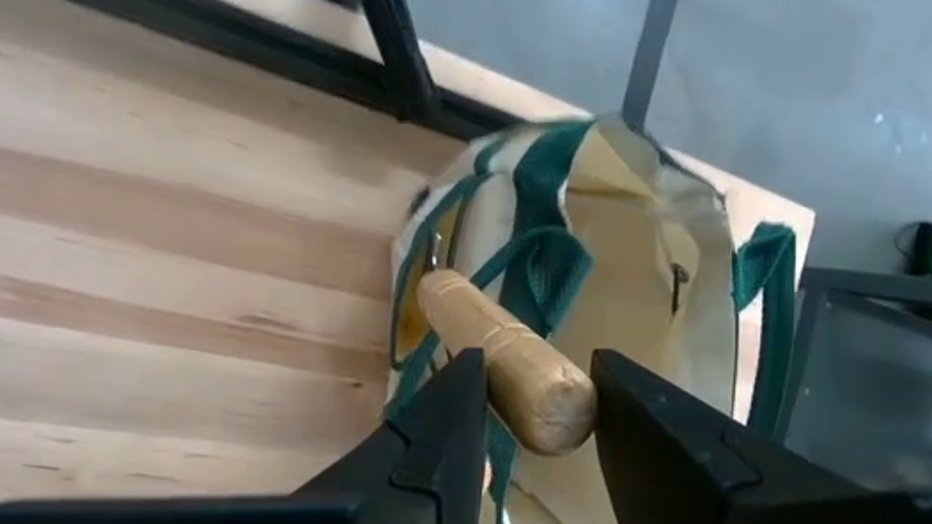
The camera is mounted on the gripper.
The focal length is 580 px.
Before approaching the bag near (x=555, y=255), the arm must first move 8 mm to the right and 0 mm up.
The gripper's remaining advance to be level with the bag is 66 mm.
